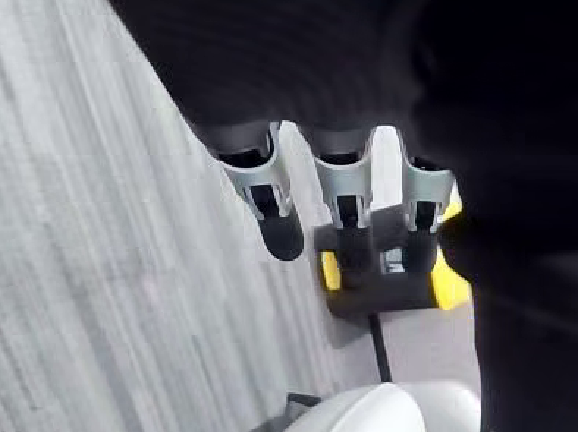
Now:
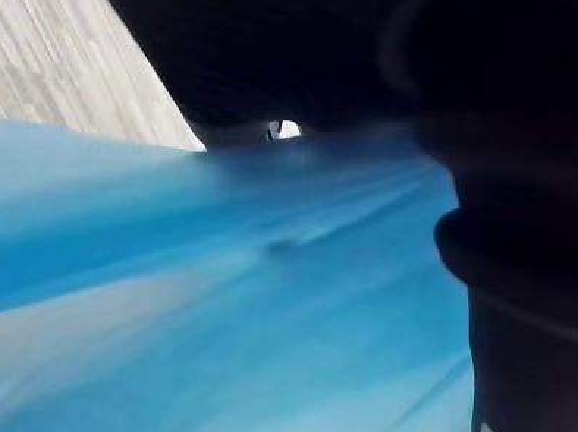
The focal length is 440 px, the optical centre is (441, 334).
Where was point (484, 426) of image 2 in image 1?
on the gripper
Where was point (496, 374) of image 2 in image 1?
on the gripper
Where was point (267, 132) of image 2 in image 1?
on the gripper
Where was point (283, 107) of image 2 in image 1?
on the gripper
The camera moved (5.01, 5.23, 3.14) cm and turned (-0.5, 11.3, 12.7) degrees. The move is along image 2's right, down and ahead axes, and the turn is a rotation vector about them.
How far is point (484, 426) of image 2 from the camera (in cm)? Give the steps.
Same point in image 1: it moves with the camera, so can't triangulate
Estimated depth ≈ 7.7 cm
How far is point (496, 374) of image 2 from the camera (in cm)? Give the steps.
Same point in image 1: it moves with the camera, so can't triangulate
Estimated depth ≈ 6.7 cm
